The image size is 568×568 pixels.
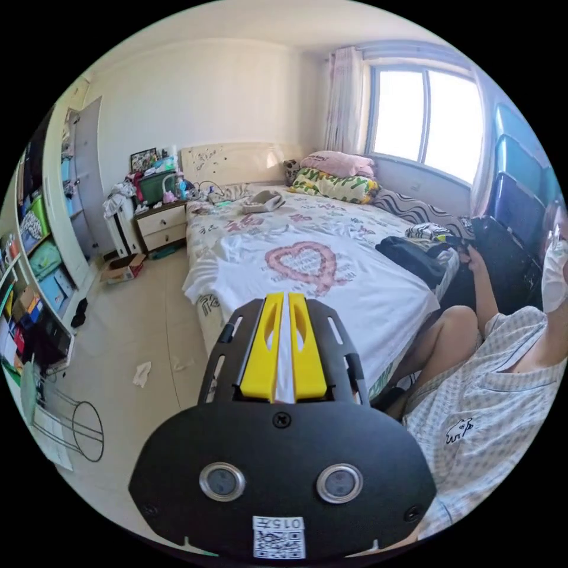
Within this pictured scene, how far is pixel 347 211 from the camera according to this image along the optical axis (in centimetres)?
123.3

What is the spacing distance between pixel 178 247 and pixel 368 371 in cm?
216.2

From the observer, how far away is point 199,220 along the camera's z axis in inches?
40.78

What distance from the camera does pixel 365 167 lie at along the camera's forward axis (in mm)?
1563

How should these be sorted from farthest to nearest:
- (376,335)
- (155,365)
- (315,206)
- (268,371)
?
(315,206) → (155,365) → (376,335) → (268,371)

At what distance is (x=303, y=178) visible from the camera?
1877 millimetres

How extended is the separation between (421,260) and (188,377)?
4.298 ft

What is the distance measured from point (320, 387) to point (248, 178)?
2716mm

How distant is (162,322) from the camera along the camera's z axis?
1.00 meters

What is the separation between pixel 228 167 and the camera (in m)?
1.89

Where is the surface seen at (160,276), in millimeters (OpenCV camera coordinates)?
(-1289, -133, 1393)

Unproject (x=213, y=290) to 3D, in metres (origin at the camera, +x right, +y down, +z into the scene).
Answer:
(-0.234, 0.002, 0.497)

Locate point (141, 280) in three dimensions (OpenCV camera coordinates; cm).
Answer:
(-153.6, -10.0, 134.2)

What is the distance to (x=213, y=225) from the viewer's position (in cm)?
95.3

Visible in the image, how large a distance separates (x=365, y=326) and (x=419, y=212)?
5.379 feet

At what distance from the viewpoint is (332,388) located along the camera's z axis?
0.06 metres

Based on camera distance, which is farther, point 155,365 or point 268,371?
point 155,365

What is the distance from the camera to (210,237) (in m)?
0.82

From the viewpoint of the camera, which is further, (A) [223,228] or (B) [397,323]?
(A) [223,228]

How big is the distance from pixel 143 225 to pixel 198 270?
5.097 feet

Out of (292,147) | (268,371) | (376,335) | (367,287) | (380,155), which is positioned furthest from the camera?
(292,147)

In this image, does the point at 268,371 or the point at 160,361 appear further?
the point at 160,361

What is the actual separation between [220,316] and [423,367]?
0.86 m
